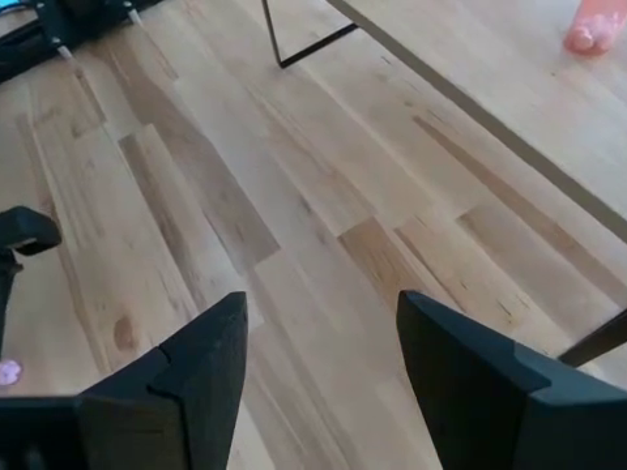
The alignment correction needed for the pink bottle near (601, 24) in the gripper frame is 151 millimeters to the right and 82 millimeters up.
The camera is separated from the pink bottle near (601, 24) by 217 millimeters.
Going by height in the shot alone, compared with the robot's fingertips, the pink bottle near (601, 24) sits higher.
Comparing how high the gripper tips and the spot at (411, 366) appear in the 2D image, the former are higher.
